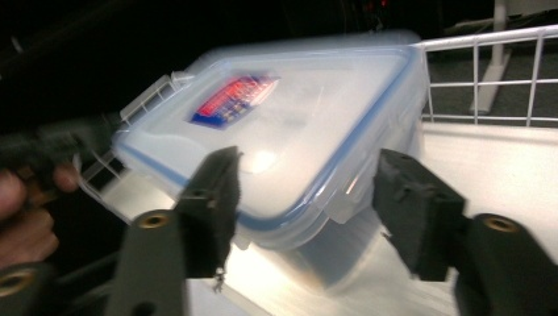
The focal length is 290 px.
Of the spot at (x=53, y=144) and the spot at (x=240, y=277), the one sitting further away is the spot at (x=240, y=277).
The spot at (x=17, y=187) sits 0.203 m from the camera.
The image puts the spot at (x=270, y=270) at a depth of 0.373 m.
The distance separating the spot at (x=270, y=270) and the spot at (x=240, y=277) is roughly 0.045 m.
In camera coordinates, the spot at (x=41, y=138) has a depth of 0.188 m.
